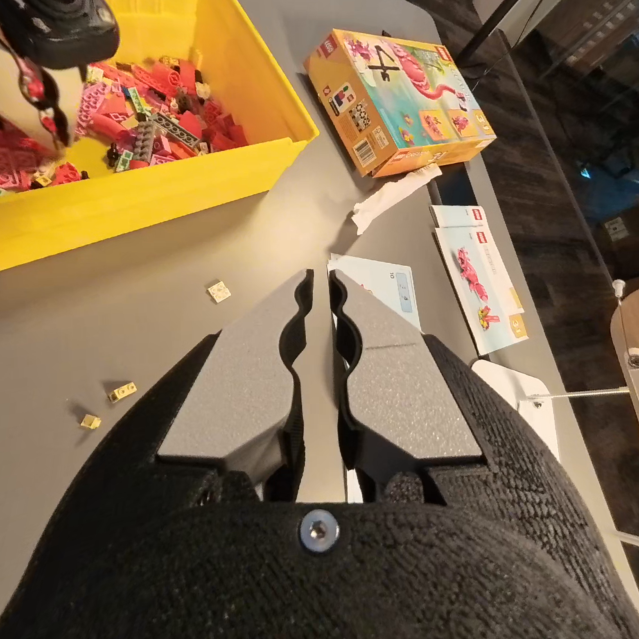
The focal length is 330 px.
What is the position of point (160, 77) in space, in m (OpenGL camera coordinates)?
(-0.174, 0.267, -0.348)

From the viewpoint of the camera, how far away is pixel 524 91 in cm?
259.4

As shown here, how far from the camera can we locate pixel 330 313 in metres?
0.38

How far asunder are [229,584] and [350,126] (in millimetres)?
495

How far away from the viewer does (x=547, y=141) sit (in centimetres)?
248.8

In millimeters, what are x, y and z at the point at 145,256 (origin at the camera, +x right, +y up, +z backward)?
(-161, 60, -305)

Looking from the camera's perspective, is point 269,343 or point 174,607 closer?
point 174,607

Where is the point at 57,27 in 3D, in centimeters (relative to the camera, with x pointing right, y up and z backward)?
(-11.8, 13.2, -14.2)

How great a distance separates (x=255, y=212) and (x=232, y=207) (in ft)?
0.08

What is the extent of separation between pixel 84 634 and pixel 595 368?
2384 millimetres

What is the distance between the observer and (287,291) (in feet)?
0.38

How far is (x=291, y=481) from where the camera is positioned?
1.011 feet

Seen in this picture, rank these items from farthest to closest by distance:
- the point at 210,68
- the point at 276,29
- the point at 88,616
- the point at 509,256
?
the point at 509,256 → the point at 276,29 → the point at 210,68 → the point at 88,616

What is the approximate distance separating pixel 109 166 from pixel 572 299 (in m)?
2.36

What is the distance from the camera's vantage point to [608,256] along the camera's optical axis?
2347 millimetres

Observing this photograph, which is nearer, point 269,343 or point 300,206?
point 269,343

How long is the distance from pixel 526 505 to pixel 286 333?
0.07 meters

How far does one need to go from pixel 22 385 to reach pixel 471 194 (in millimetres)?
644

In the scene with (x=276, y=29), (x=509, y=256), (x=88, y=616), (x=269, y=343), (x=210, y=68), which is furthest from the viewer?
(x=509, y=256)

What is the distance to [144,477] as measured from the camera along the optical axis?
0.06 meters

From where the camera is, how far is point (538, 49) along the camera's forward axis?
2923 mm

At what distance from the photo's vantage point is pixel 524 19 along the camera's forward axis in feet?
8.61

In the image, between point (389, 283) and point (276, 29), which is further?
point (276, 29)
